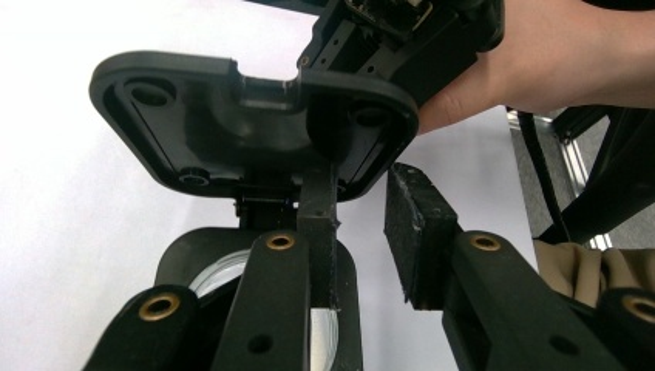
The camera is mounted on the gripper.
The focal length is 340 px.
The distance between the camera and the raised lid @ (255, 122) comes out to 7.5 centimetres.
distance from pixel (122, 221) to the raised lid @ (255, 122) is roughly 17.5 centimetres
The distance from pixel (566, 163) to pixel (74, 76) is 151.8 centimetres.
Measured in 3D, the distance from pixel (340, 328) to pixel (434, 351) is 12.6 centimetres.
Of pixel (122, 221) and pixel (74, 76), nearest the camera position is pixel (122, 221).
